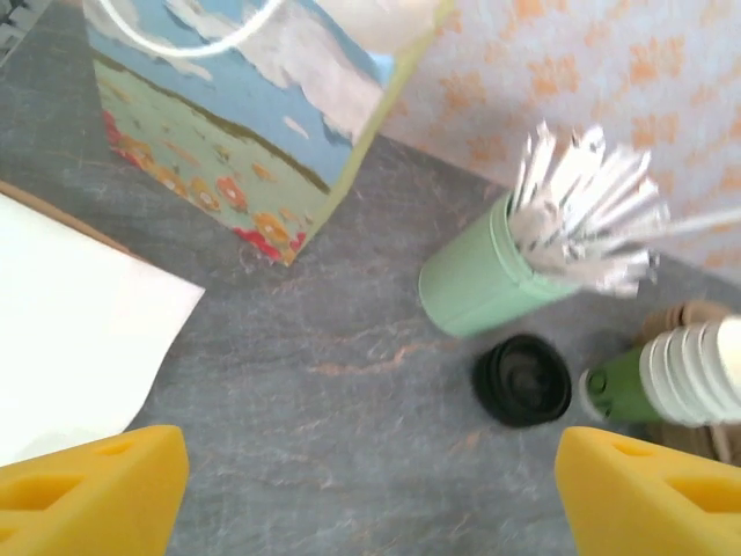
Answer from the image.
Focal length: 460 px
### Going by the photo, to move the black lid to where the floral paper bag near (258, 130) is, would you go right or left?
Left.

### Is the black lid narrow enough to fit between fingers that open to 5.4 centimeters? True or false?
False.

### Judging by the image, which way, down or up, should the floral paper bag near (258, 130) go to reach the black lid?
Down.

